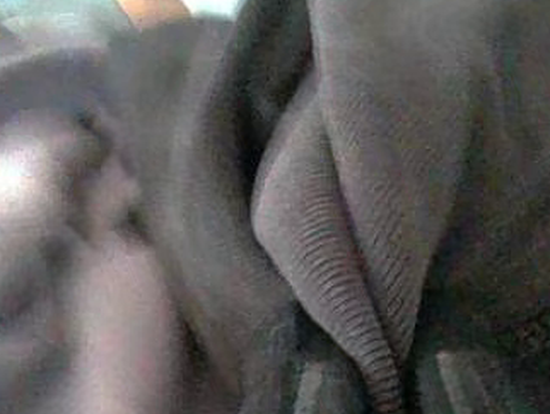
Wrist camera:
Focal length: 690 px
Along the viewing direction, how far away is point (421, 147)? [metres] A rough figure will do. That's 0.09 m.
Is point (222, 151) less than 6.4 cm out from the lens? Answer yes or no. no
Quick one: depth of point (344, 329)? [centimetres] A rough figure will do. Point (344, 329) sits about 8 cm away.
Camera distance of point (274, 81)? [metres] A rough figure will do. I'd say 0.11 m.
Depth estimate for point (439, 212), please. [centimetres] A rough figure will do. Around 8 cm.
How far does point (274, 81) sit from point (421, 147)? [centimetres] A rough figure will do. Around 3 cm, point to point.
